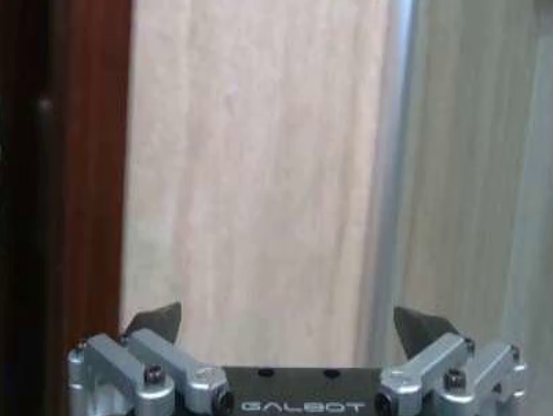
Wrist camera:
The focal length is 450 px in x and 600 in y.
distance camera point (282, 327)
708 millimeters
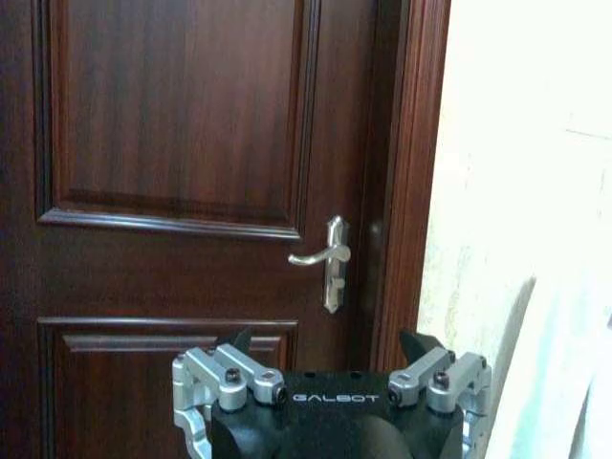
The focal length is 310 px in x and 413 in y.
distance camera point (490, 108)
557 millimeters
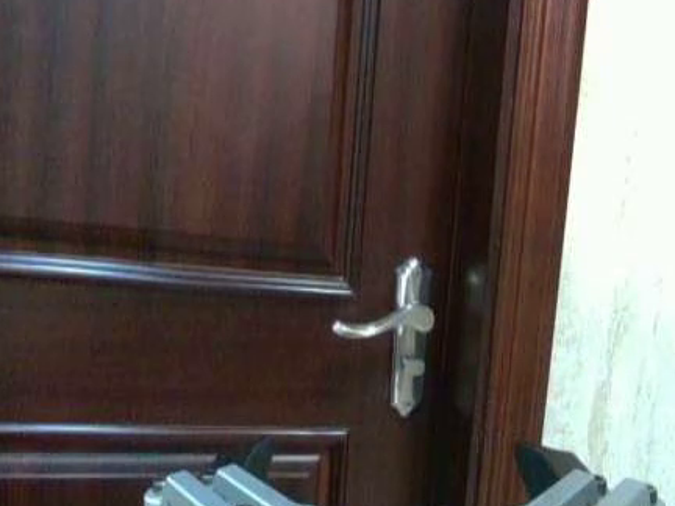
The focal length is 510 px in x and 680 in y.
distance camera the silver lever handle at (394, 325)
560 millimeters
